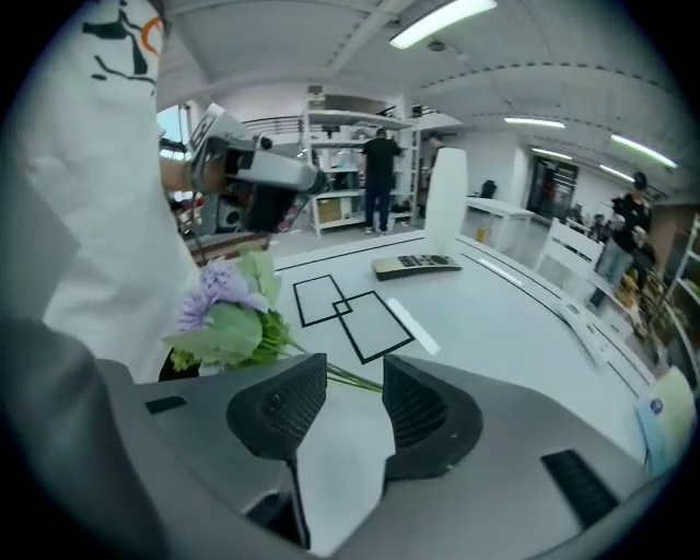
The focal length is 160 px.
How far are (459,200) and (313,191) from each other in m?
0.26

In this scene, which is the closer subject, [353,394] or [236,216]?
[353,394]

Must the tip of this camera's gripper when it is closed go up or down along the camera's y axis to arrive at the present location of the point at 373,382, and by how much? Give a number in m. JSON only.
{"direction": "down", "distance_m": 0.050}

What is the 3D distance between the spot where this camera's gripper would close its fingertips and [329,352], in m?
0.07

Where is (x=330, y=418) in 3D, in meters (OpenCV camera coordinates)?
(-0.018, 0.124, 0.115)

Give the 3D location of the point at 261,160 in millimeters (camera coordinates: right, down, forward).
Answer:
(-80, -100, 118)

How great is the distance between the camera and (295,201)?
17.3 centimetres

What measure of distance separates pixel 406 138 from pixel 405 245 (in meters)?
3.58

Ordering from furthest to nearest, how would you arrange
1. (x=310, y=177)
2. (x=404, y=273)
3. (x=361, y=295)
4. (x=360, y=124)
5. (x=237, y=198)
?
(x=360, y=124)
(x=404, y=273)
(x=361, y=295)
(x=237, y=198)
(x=310, y=177)

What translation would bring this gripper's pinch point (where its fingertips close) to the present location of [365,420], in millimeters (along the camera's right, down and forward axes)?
(18, 70, 6)

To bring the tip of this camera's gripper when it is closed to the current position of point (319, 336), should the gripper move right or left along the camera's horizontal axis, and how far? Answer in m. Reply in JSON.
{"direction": "left", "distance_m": 0.031}

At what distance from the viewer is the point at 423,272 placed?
0.28 meters

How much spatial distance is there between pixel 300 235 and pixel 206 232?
8.840 feet

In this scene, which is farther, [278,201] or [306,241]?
[306,241]

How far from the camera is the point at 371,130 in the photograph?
7.016 feet

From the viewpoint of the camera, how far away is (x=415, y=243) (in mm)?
389

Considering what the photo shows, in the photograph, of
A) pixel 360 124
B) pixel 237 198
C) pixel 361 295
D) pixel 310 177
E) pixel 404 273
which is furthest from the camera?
pixel 360 124

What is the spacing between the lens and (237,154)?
0.408 feet

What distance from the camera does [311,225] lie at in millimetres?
2886

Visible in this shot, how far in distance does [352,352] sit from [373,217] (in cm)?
255.9

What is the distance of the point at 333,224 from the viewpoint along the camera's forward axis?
8.718ft

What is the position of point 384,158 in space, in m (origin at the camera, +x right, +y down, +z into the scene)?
(0.444, -1.610, 2.009)

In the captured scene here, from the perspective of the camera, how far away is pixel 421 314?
0.672 feet

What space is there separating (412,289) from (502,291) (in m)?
0.17

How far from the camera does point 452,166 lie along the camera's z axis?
0.760ft

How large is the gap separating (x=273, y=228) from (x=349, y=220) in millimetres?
2704

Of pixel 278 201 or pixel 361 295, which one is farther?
pixel 361 295
